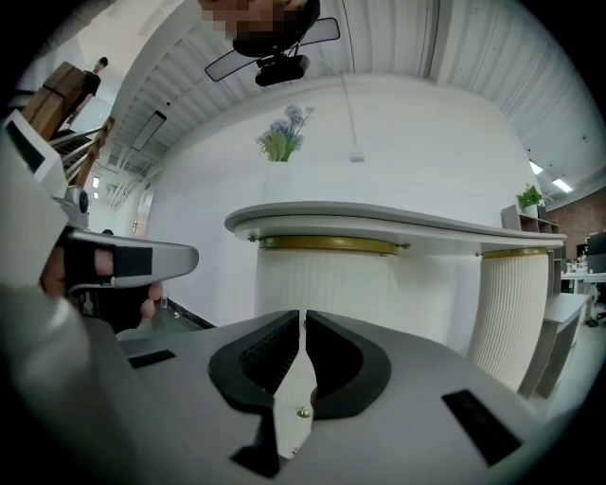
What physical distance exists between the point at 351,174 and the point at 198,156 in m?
1.79

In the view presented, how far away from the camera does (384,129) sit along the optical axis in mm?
759

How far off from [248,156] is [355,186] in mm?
914

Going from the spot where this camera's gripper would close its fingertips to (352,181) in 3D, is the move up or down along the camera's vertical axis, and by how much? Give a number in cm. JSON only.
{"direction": "up", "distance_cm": 40.1}

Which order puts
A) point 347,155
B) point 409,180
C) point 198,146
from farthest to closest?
point 198,146 > point 347,155 > point 409,180

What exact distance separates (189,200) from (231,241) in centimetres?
83.9

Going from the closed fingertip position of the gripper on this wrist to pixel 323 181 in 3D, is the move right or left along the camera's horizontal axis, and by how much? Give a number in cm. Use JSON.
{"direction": "right", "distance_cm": 13.4}

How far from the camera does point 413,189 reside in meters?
0.67

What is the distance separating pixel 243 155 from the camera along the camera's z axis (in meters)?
1.09

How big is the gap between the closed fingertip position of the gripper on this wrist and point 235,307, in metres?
1.02

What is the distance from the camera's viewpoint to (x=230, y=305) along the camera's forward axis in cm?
92.4

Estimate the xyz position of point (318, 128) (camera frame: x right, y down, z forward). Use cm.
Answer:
(12.1, -84.5, 90.9)

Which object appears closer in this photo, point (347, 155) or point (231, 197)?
point (347, 155)

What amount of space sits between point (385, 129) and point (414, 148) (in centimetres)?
23.8

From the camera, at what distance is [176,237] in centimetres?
124.3

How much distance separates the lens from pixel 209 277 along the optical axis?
39.99 inches

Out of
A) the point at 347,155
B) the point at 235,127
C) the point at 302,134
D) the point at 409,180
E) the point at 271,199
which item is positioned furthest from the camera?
the point at 235,127

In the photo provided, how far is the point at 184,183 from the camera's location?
1.37m

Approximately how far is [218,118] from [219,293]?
219.1 cm

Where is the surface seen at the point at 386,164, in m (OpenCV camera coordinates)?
(0.508, -0.461, 0.729)

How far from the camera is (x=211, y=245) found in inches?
41.17

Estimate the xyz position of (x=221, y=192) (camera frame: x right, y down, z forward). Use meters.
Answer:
(-0.702, -0.413, 1.100)

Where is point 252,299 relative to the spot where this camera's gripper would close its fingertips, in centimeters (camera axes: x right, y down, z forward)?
(-32.5, 33.9, 77.0)

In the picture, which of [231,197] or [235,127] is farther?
[235,127]

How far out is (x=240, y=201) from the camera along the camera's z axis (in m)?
1.01

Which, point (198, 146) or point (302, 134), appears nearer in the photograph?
point (302, 134)

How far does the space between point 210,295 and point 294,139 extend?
120.3 cm
